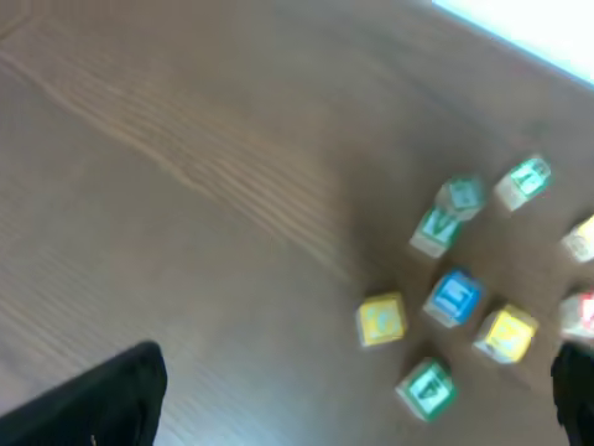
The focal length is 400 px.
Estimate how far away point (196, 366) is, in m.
0.319
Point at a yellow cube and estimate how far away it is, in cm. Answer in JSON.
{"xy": [507, 332], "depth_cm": 32.0}
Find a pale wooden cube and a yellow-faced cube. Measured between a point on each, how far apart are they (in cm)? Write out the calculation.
Pale wooden cube: at (436, 233), depth ≈ 34.6 cm
Yellow-faced cube: at (379, 315), depth ≈ 31.7 cm
Offset across the image ≈ 8.1 cm
Depth offset = 34.6 - 31.7 = 2.9 cm
Straight-line distance = sqrt(offset across the image^2 + depth offset^2) = sqrt(8.1^2 + 2.9^2) = 8.6 cm
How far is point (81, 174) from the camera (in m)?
0.368
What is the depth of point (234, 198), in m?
0.373
